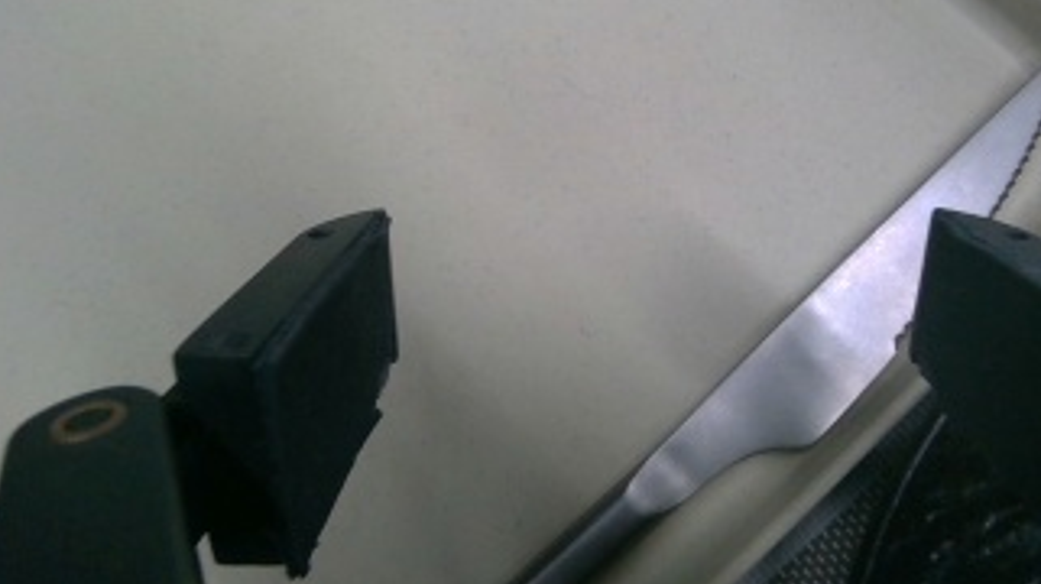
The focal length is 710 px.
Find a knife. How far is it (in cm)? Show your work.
Pixel: (851, 316)
Opposite edges: (782, 323), (855, 397)
Span in pixels = sqrt((855 - 782)^2 + (397 - 323)^2) = 104 px
True span: about 2.0 cm
Depth = focal length * true span / span in pixels = 710 * 2.0 / 104 = 13.7 cm
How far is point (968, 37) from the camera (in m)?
0.156
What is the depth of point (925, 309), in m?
0.094
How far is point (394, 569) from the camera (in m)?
0.147
